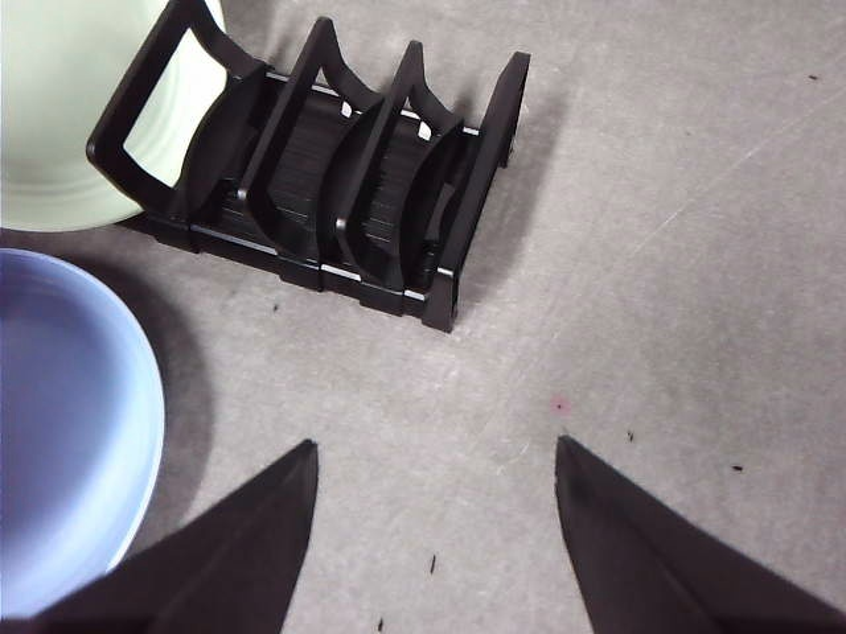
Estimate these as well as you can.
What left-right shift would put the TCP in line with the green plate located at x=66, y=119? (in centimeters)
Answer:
19.9 centimeters to the left.
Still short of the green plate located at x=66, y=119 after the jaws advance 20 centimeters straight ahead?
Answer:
Yes.
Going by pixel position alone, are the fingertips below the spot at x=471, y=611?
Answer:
No.
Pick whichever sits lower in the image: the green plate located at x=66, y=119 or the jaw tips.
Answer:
The jaw tips.
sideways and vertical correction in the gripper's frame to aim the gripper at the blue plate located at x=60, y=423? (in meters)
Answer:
0.186 meters to the left, then 0.085 meters down.
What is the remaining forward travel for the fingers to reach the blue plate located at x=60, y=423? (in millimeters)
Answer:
~154 millimeters.
